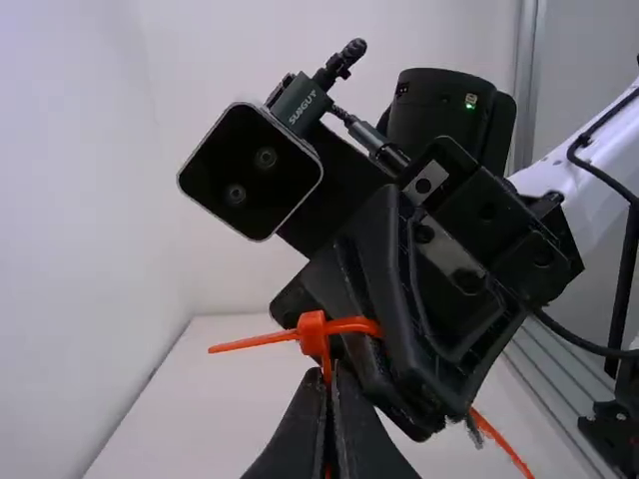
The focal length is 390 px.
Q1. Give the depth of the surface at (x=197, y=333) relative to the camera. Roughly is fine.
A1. About 91 cm

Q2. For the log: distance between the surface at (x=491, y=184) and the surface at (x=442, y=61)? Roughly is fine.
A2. About 79 cm

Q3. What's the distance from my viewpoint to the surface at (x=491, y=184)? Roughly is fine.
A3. About 14 cm

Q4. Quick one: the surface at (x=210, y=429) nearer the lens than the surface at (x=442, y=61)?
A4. Yes

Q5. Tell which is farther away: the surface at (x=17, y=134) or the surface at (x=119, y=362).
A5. The surface at (x=119, y=362)

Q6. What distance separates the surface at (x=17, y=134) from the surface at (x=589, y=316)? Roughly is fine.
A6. About 110 cm

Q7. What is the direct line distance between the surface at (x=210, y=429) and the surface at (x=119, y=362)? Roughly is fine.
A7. About 20 cm

